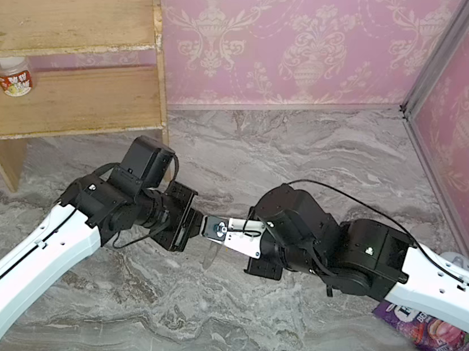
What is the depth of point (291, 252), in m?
0.552
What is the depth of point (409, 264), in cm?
46.1
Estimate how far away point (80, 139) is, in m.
1.165
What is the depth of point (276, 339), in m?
0.823
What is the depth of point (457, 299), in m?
0.438
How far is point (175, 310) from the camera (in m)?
0.860
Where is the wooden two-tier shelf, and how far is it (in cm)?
(61, 60), 115.7 cm
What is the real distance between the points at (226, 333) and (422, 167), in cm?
68.5
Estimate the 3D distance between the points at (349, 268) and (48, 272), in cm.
34.1
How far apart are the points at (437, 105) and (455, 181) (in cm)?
21.5
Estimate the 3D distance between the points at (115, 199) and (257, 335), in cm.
48.7
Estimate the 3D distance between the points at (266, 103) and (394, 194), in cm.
43.5
